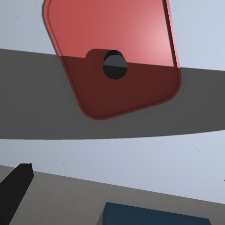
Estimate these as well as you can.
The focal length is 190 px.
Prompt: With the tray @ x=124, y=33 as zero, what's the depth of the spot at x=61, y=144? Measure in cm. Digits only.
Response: 9.8

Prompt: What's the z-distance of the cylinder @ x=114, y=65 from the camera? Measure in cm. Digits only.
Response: 31.9

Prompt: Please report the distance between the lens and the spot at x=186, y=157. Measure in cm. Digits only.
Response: 49.1

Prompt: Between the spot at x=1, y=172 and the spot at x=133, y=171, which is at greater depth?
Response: spot at x=1, y=172

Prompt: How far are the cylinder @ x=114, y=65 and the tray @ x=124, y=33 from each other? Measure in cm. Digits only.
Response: 9.1

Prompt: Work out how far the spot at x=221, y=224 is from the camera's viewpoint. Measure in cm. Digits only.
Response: 170.0

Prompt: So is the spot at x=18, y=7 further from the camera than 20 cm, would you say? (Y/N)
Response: Y

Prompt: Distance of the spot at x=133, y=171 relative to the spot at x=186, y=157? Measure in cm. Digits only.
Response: 13.6

